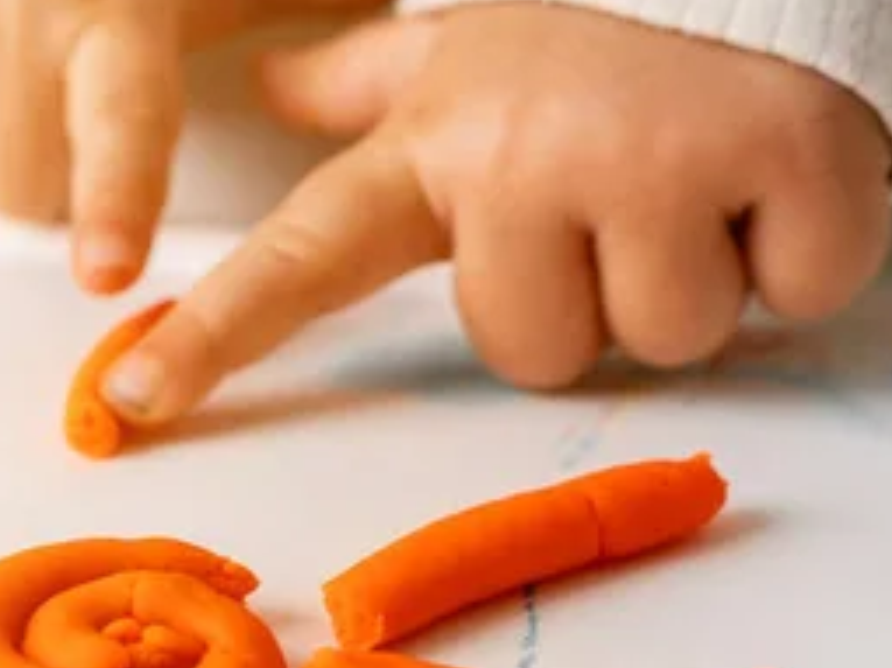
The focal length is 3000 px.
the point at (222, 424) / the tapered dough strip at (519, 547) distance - 0.062 m
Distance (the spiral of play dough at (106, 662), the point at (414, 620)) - 0.038 m
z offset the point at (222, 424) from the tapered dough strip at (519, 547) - 0.052 m
